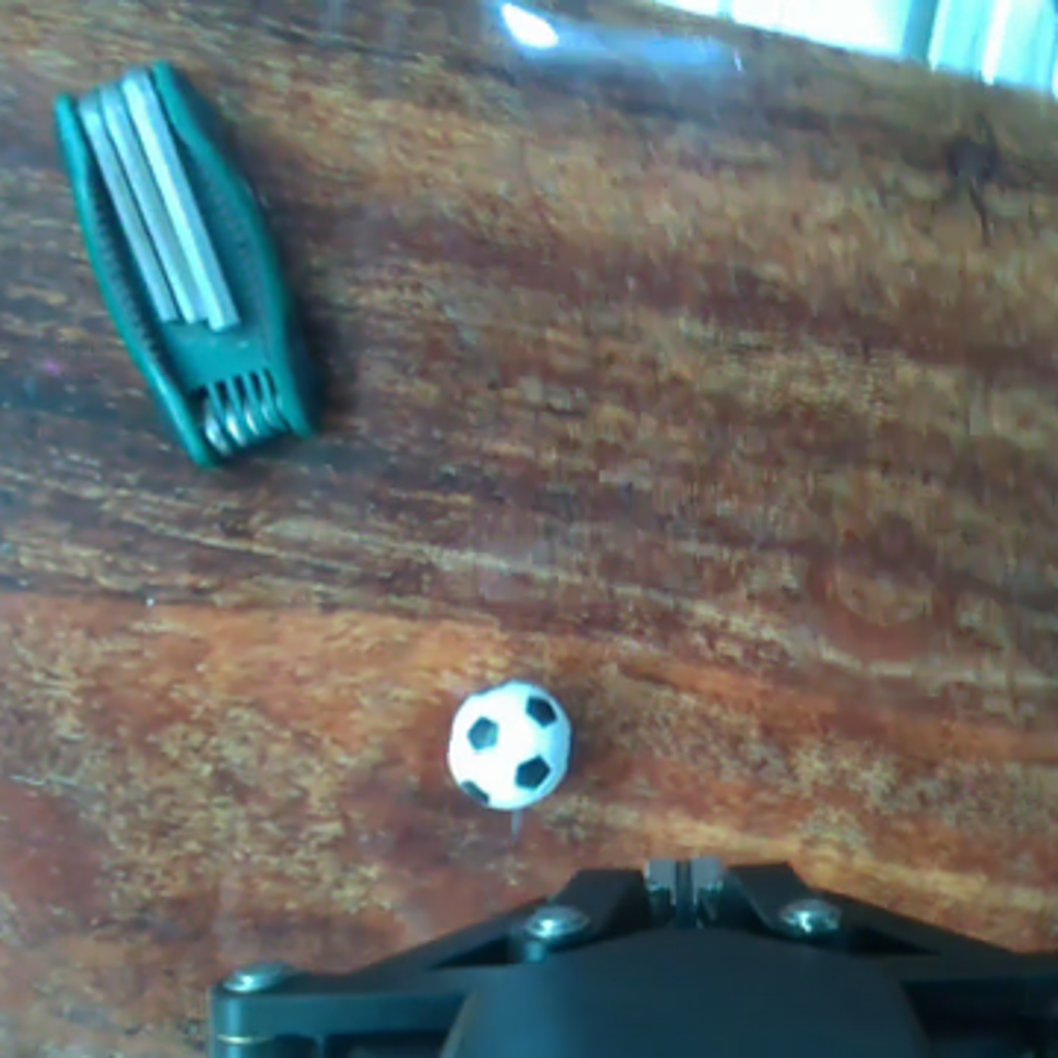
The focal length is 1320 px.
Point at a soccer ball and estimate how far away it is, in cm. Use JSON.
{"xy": [512, 745], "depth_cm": 36.7}
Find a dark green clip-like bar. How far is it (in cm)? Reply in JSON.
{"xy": [186, 263], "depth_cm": 37.4}
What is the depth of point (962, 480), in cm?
41.0
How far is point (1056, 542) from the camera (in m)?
0.41
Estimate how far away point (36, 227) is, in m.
0.39
